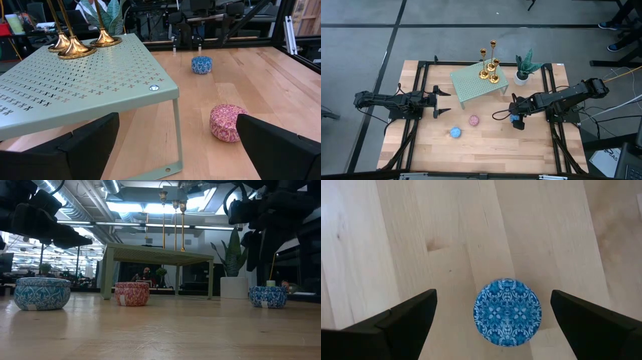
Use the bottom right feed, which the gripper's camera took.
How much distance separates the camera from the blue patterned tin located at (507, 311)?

The camera is 14.5 cm from the blue patterned tin located at (507, 311).

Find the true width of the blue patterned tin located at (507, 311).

5.9 cm, roughly.

